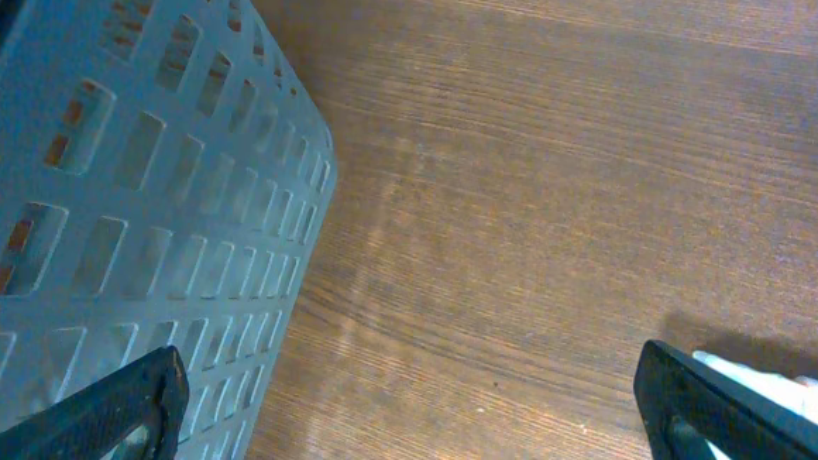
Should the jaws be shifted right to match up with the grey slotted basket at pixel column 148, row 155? No.
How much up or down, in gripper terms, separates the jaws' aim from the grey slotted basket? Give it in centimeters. Up 1.9 cm.
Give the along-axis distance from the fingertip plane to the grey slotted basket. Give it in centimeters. Around 7.8 cm.
